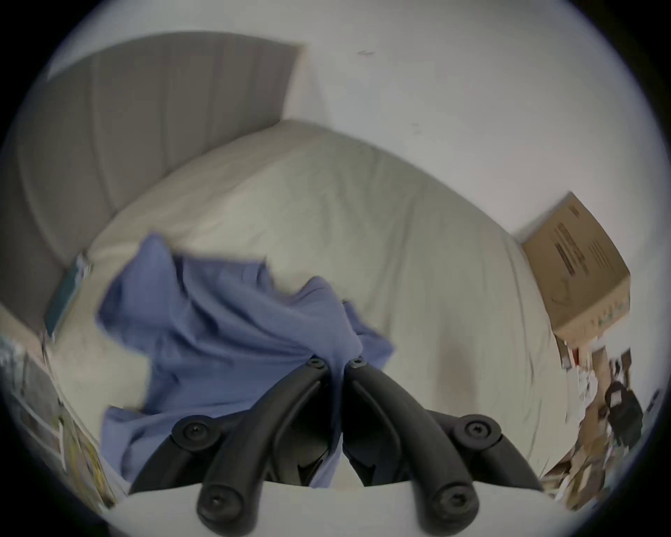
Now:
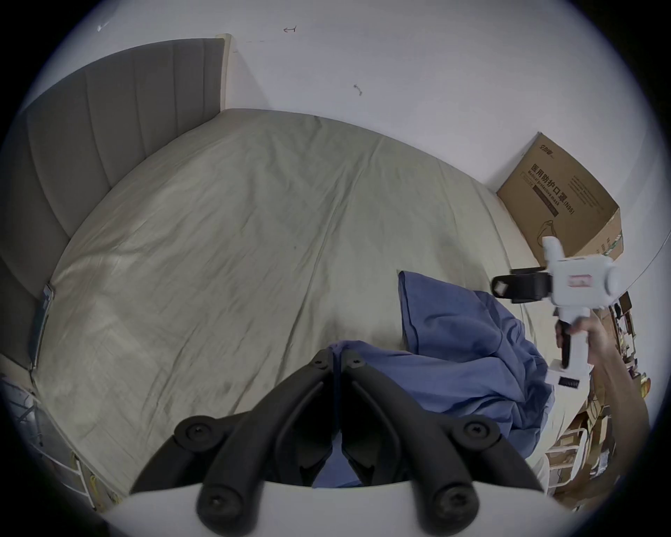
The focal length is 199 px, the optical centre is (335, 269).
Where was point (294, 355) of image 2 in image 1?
hidden
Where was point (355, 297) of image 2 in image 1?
[408, 336]
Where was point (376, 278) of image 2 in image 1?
[424, 322]
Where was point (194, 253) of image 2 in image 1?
[274, 273]
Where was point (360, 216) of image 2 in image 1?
[415, 263]
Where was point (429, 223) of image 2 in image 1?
[466, 276]
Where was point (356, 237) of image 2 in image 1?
[412, 283]
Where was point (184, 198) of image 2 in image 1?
[259, 210]
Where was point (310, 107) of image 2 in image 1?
[369, 135]
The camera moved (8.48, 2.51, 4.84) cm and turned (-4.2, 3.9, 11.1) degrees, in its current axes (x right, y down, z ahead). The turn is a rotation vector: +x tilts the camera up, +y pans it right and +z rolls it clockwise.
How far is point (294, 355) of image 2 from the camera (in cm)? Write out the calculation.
Same point in image 1: hidden, so can't triangulate
Depth ~ 19.6 cm
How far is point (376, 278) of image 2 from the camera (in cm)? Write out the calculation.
Same point in image 1: (424, 322)
Lens distortion: too large to triangulate
Depth ~ 27.9 cm
